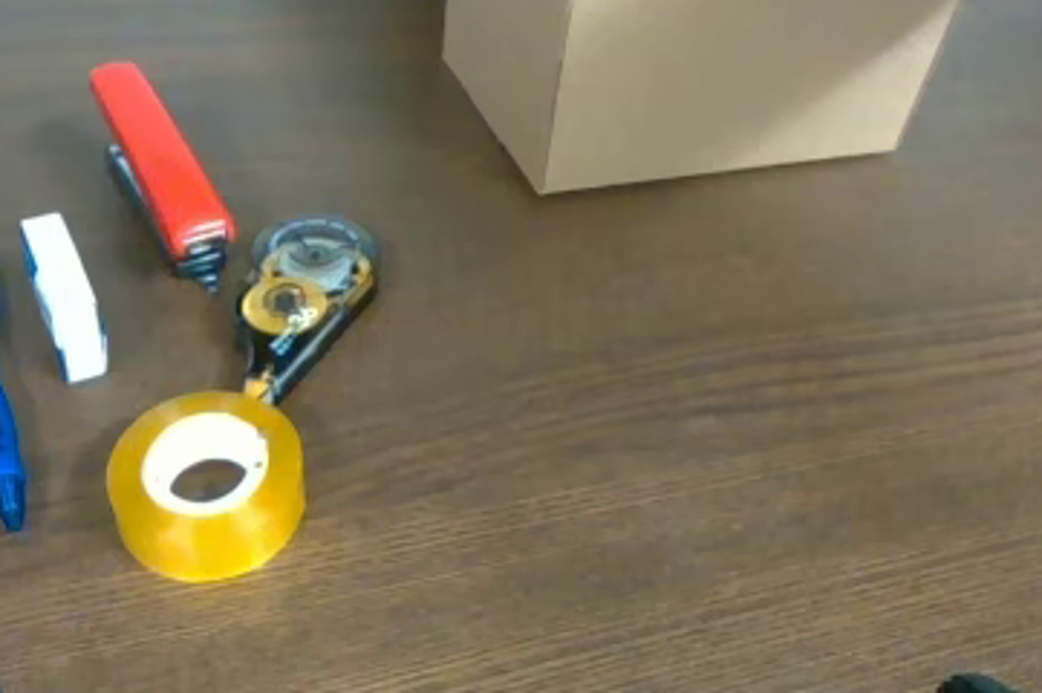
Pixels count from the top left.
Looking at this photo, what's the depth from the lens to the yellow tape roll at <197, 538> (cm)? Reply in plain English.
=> The range from the camera to the yellow tape roll at <197, 538> is 25.0 centimeters.
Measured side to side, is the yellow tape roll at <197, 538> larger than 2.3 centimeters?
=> yes
